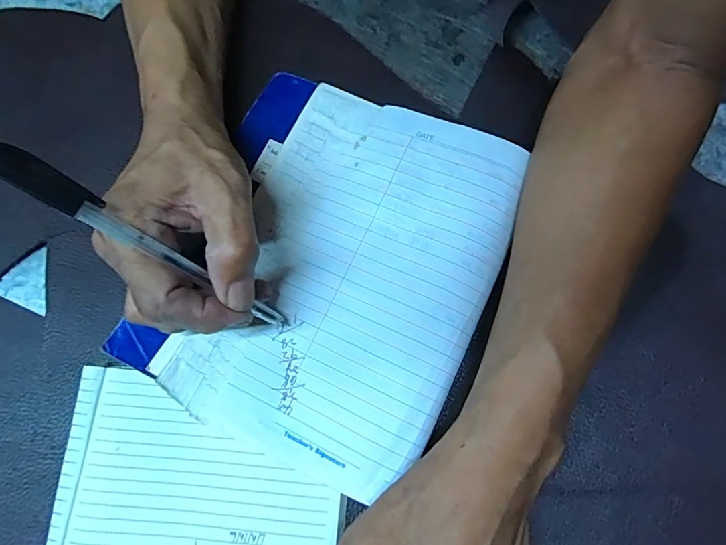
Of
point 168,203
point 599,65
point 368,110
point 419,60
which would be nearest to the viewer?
point 168,203

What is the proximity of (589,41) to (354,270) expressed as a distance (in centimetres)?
18.4

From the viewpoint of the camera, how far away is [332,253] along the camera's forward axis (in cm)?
26.5

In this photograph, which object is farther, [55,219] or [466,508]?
[55,219]

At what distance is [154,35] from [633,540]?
1.215ft

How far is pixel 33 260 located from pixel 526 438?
0.993 ft

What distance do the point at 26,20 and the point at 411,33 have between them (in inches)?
11.01

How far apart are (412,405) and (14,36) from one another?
1.239 ft

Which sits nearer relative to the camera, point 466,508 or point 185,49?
point 466,508

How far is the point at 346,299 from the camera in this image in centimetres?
25.6

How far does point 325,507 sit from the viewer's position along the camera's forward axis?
9.33 inches

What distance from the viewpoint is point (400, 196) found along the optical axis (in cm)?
26.5

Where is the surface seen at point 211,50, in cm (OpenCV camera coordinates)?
(-9.2, -13.5, 28.1)

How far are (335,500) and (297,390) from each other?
0.060 metres

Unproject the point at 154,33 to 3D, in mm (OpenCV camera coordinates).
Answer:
(-116, -134, 259)

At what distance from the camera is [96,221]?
19.1cm

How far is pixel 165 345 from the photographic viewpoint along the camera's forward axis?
0.265 metres

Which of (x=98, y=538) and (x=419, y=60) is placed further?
(x=419, y=60)

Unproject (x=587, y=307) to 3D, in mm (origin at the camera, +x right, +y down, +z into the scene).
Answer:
(105, 16, 211)

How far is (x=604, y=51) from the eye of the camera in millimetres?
243

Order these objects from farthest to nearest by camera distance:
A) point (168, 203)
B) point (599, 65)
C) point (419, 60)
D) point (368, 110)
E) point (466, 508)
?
point (419, 60) → point (368, 110) → point (599, 65) → point (168, 203) → point (466, 508)

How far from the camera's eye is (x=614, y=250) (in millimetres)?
218

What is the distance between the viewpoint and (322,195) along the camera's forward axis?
0.916 feet
